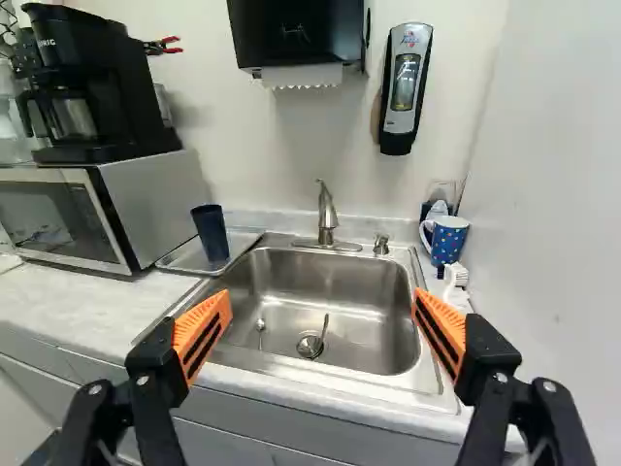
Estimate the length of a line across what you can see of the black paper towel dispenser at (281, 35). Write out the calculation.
Actual span ≈ 27.8 cm
Edges: (232, 35), (361, 35)
Apparent span = 361 − 232 = 129 px
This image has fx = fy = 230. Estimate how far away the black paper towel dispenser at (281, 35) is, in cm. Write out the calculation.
Depth = focal length × actual span ÷ apparent span = 230 × 27.8 ÷ 129 = 49.6 cm
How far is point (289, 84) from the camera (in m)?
0.557
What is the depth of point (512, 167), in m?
0.455
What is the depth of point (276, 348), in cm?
72.2
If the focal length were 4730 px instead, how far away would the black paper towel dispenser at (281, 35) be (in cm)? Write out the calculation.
Depth = focal length × actual span ÷ apparent span = 4730 × 27.8 ÷ 129 = 1019.3 cm
